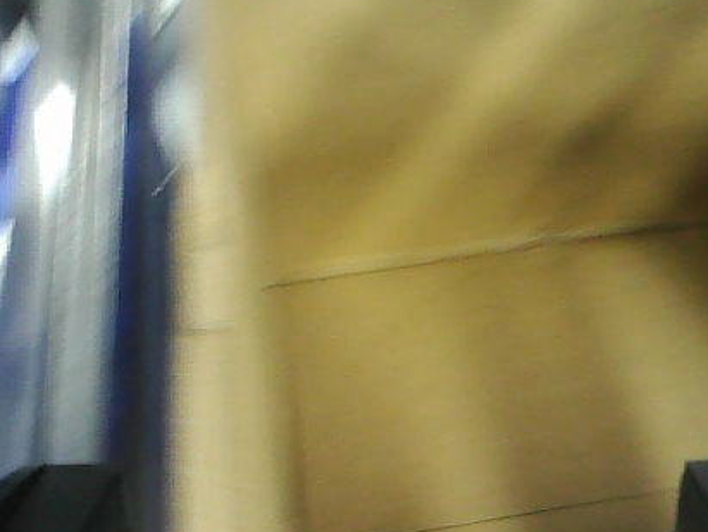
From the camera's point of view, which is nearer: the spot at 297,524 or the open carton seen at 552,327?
Between the spot at 297,524 and the open carton seen at 552,327, the lens is nearest to the spot at 297,524.
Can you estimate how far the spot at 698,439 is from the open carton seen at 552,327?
The Euclidean distance from the open carton seen at 552,327 to the spot at 698,439 measures 8.9 centimeters.
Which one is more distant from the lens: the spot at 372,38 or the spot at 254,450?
For the spot at 372,38 versus the spot at 254,450, the deeper object is the spot at 372,38.
